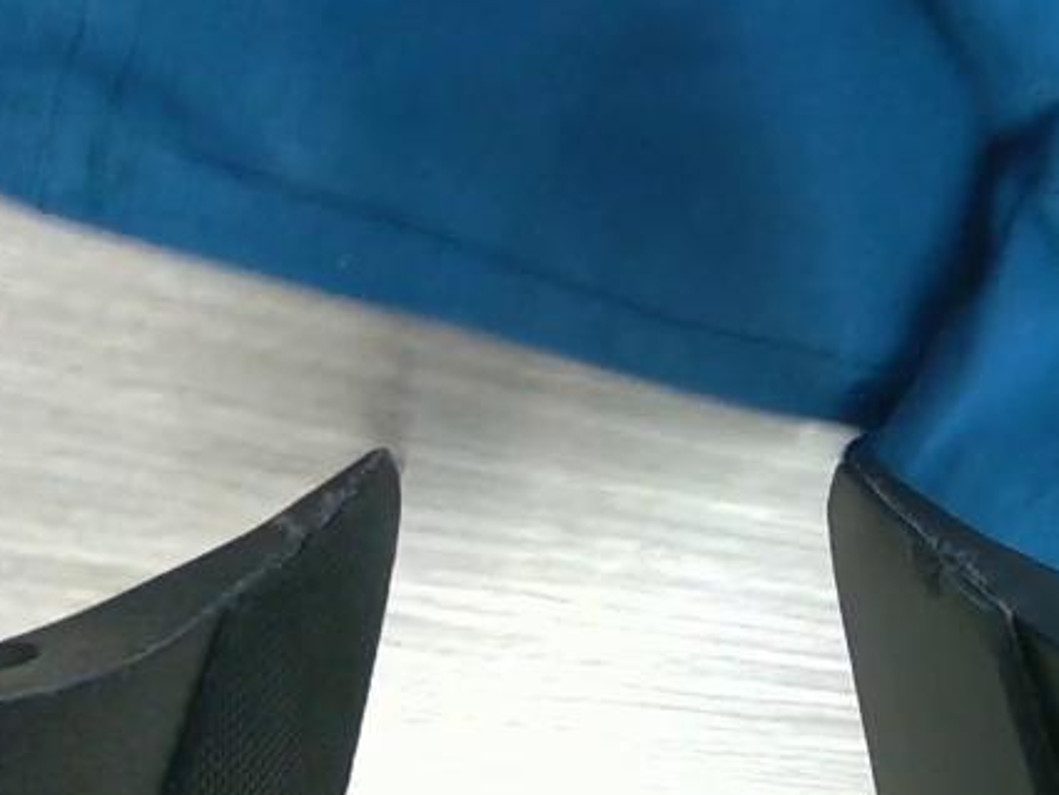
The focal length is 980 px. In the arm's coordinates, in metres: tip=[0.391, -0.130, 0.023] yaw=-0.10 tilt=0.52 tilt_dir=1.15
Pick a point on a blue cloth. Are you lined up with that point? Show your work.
Blue cloth: pixel (970, 105)
Going straight down, the gripper lands at: (610, 450)
Offset right in the picture ~ 0.055 m
Offset up in the picture ~ 0.054 m
Picture right, in the arm's axes = (cos(yaw), sin(yaw)) = (cos(-0.10), sin(-0.10)) = (0.995, -0.100)
Picture up, in the arm's axes = (-sin(yaw), cos(yaw)) = (0.100, 0.995)
Move = offset right * picture right + offset up * picture up = 0.055 * (0.995, -0.100) + 0.054 * (0.100, 0.995) = (0.060, 0.048) m
New position = tip + move = (0.391, -0.130) + (0.060, 0.048) = (0.451, -0.082) m
Length of the move = sqrt(0.060**2 + 0.048**2) = 0.077 m
Lined up (within 0.02 m)? 0.077 >= 0.02, so no
